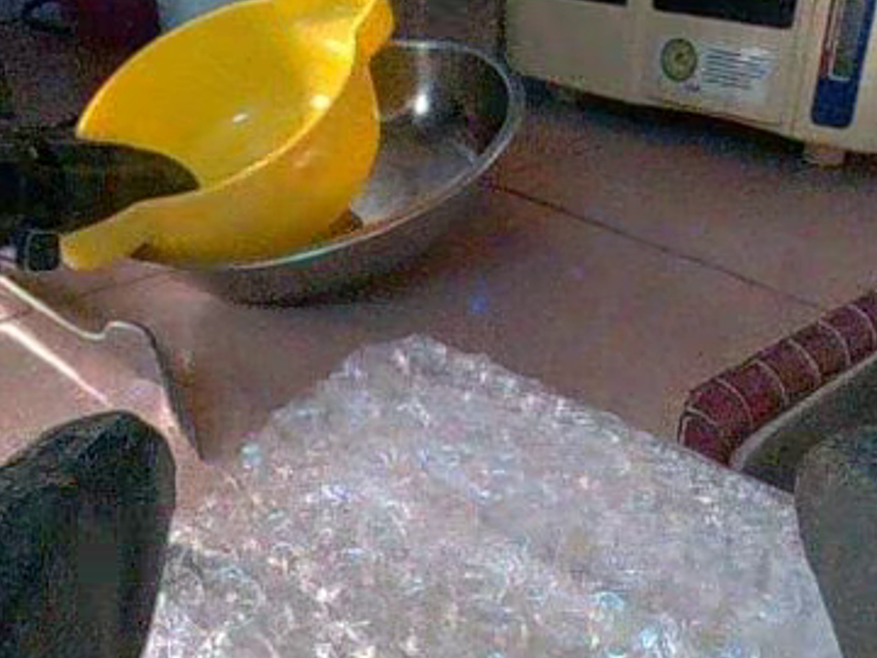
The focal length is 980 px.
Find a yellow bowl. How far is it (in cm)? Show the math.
Location: (249, 113)
Opposite edges: (81, 122), (376, 112)
Apparent size = √((376 − 81)² + (122 − 112)²) = 295 px
Physical size ≈ 10.7 cm
Distance = focal length × physical size / apparent size = 980 × 10.7 / 295 = 35.5 cm
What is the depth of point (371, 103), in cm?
34.6
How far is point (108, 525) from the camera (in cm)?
8.3
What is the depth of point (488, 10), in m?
0.514
